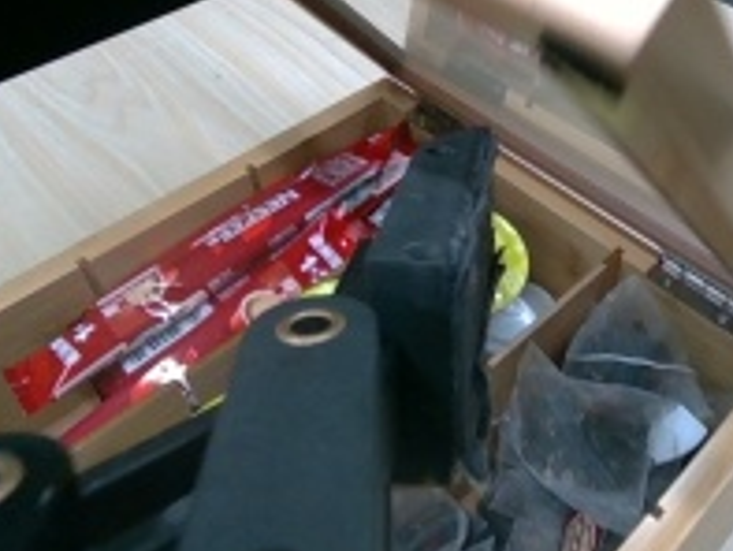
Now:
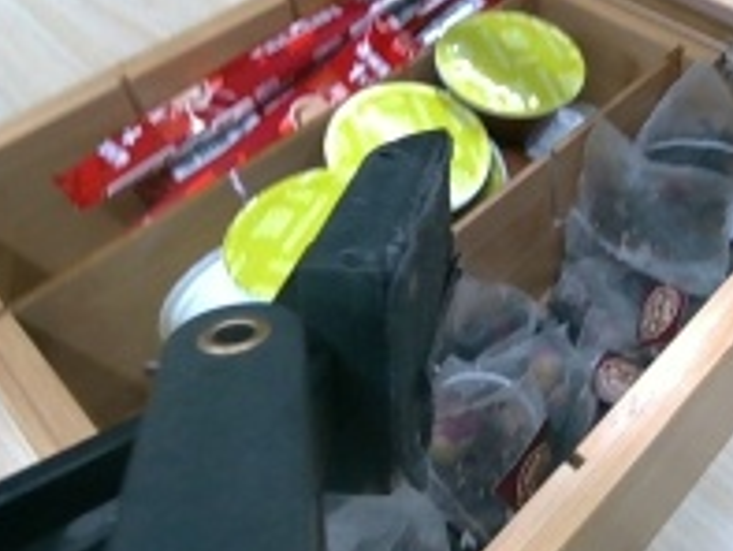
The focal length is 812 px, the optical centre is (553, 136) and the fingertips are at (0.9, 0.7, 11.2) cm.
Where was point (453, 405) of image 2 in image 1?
out of view
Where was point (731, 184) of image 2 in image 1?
[658, 401]
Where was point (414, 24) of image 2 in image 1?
[369, 205]
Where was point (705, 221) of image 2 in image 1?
[627, 447]
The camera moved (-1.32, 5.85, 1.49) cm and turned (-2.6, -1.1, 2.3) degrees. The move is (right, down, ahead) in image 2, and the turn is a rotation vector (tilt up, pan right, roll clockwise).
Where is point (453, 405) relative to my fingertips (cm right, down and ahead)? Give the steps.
Same point in image 1: out of view, so can't triangulate
Depth by eye ≈ 20.1 cm
Right of the camera = (x − centre x) × depth ÷ focal length = (453 − 553) × 20.1 ÷ 812 = -2.5 cm
Down from the camera = (y − centre y) × depth ÷ focal length = (405 − 136) × 20.1 ÷ 812 = 6.7 cm
Offset = (right, down, depth) − fingertips = (-2.5, 6.7, 20.1) − (0.9, 0.7, 11.2) = (-3.4, 6.0, 8.9) cm
Is that point where the fingertips would close? no
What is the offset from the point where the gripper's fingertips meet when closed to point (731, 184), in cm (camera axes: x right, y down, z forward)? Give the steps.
Same point in image 1: (658, 401)
Lens distortion: small
Without the rotation = (658, 401) rotated by (2.6, 1.1, -2.3) degrees = (682, 357)
Parallax in y = 357 − 184 = 173 px
Pixels from centre = 357 − 136 = 221 px
Depth = (focal length × move down − pixels from centre × move ahead) ÷ parallax = (812 × 5.85 − 221 × 1.49) ÷ 173 = (4750.2 − 329.29) ÷ 173 = 4420.91 ÷ 173 = 25.6 cm
Right of the camera = (x − centre x) × depth ÷ focal length = (731 − 553) × 25.6 ÷ 812 = 5.6 cm
Down from the camera = (y − centre y) × depth ÷ focal length = (184 − 136) × 25.6 ÷ 812 = 1.5 cm
Offset = (right, down, depth) − fingertips = (5.6, 1.5, 25.6) − (0.9, 0.7, 11.2) = (4.7, 0.8, 14.4) cm
Is that point where the fingertips would close? no
